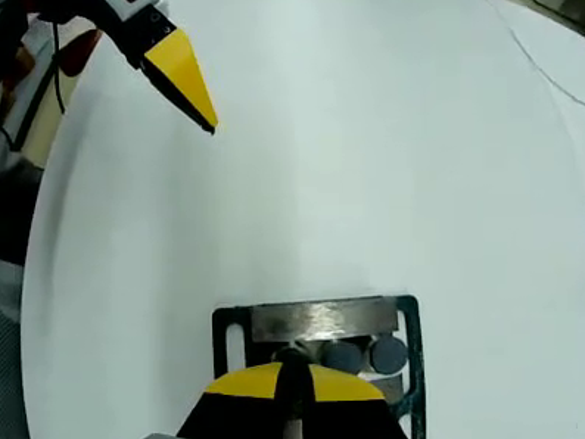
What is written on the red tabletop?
The tabletop is white, not red, and no writing can be seen on it.
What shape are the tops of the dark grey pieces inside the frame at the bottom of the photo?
round
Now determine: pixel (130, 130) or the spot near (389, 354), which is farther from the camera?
pixel (130, 130)
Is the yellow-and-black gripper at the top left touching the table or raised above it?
raised above it
